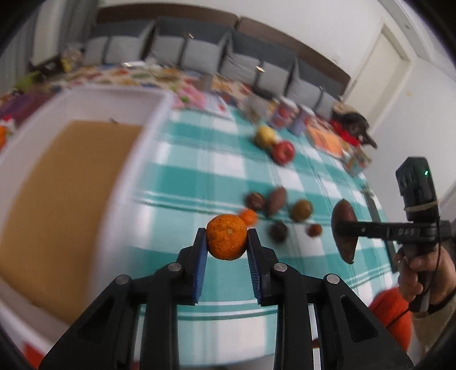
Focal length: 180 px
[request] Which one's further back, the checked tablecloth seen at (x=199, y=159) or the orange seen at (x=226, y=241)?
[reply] The checked tablecloth is farther.
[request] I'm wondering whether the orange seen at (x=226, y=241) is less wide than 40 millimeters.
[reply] yes
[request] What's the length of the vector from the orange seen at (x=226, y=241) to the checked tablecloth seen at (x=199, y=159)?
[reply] ~30.0 centimeters
